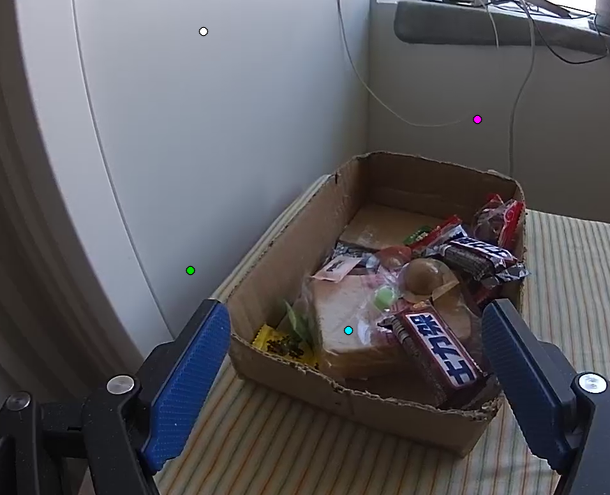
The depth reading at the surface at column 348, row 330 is 24.4 cm.
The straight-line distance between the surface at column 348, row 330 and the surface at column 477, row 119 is 59.1 cm.
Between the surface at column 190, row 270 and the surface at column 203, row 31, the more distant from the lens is the surface at column 190, row 270.
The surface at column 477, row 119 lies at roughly 66.4 cm from the camera.
